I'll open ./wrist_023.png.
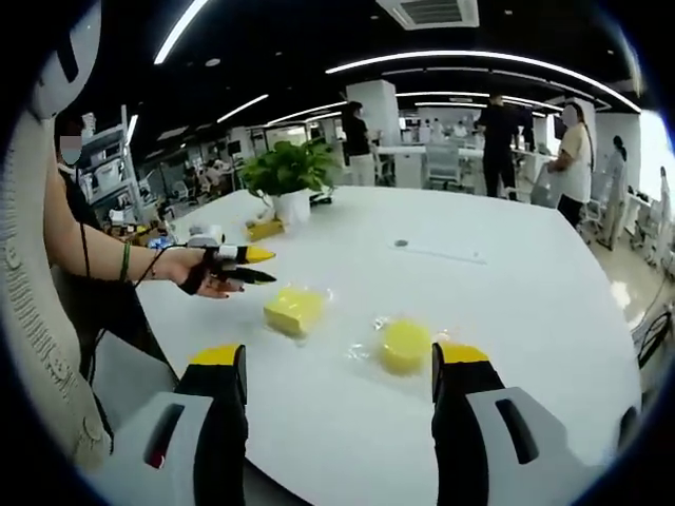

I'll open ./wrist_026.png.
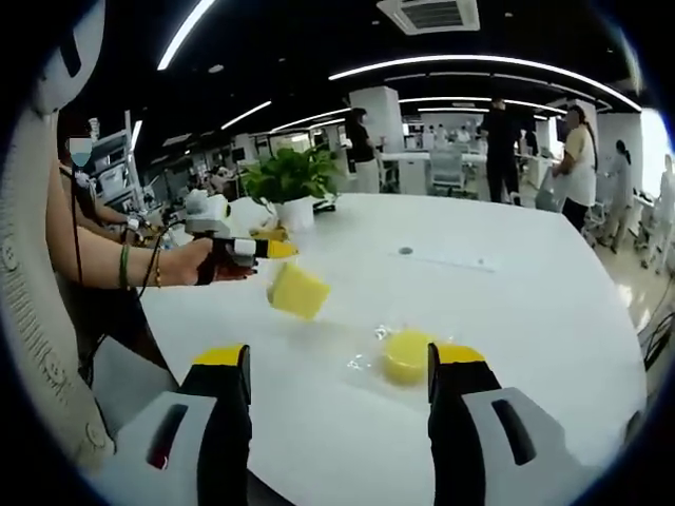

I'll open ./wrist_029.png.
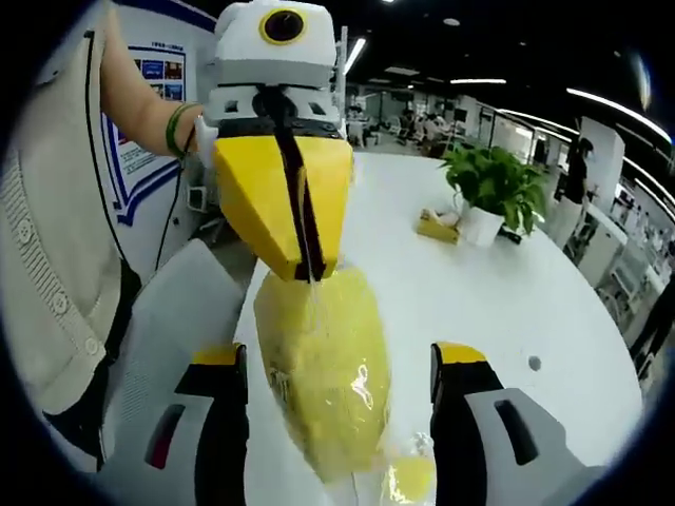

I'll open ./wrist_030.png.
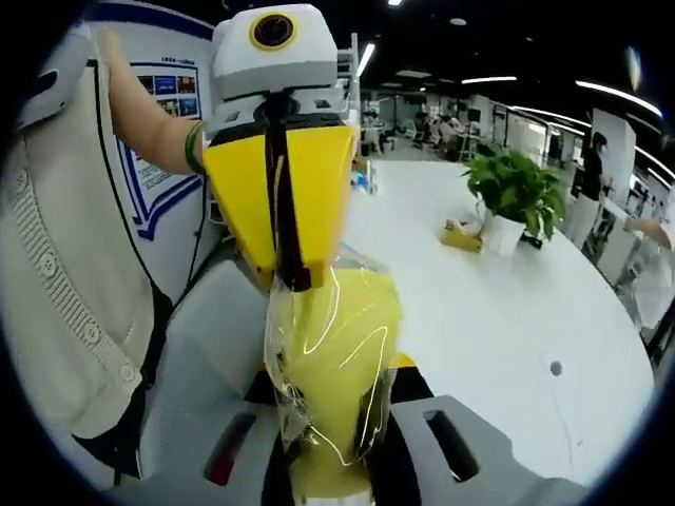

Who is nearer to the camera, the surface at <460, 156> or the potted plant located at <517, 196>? potted plant located at <517, 196>
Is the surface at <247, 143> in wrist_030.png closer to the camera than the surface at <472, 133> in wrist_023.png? yes
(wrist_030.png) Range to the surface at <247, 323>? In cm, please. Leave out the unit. 39.5
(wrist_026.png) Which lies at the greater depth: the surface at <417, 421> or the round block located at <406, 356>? round block located at <406, 356>
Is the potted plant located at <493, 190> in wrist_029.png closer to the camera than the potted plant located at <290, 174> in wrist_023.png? yes
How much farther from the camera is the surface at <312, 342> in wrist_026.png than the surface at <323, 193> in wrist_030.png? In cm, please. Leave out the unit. 30.3
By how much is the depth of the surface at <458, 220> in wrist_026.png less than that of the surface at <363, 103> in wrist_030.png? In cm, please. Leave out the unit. 419.0
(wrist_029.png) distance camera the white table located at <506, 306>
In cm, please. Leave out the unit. 41.8
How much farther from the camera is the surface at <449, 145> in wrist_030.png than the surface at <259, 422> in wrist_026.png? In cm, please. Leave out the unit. 451.8
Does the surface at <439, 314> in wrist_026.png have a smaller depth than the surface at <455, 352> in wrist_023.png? no
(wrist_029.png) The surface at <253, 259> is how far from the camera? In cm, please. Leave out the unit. 177.3
